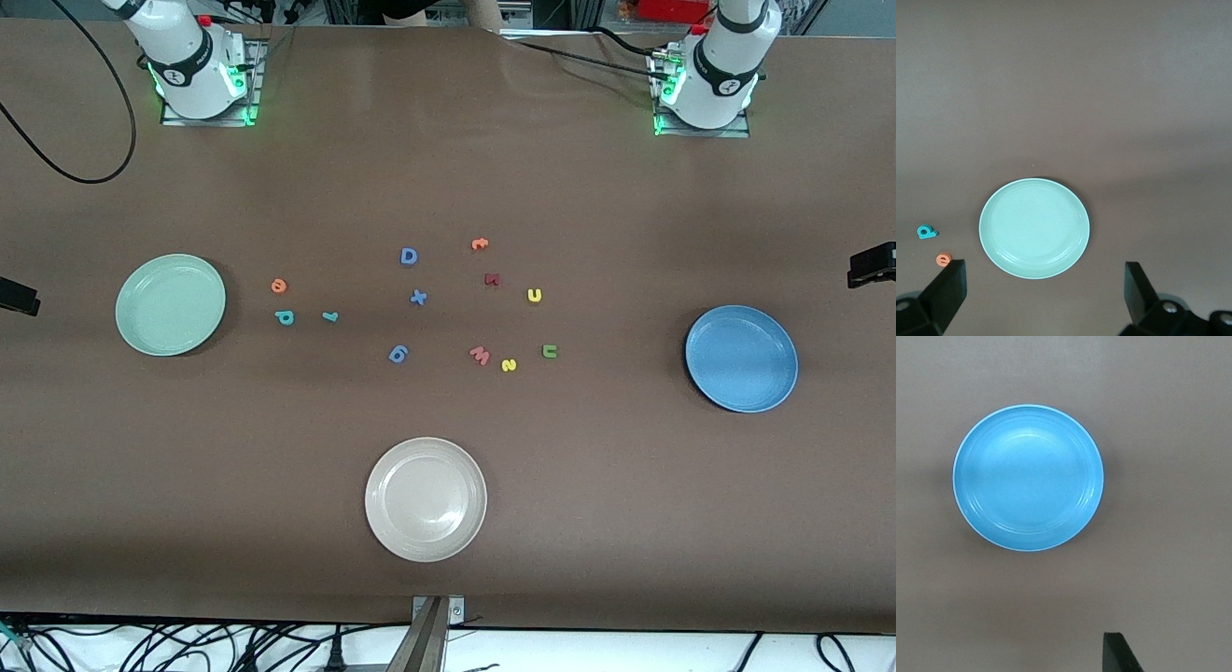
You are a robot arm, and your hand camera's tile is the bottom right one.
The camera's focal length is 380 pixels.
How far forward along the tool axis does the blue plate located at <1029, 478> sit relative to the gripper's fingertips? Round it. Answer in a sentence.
The along-axis distance from the fingertips to the blue plate located at <1029, 478> works out to 0.35 m.
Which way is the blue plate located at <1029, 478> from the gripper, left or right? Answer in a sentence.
Compared with the jaws, the blue plate located at <1029, 478> is off to the right.
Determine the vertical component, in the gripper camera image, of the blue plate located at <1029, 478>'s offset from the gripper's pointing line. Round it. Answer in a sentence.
From the hand camera's perspective, the blue plate located at <1029, 478> is offset from the gripper centerline by 0.06 m up.
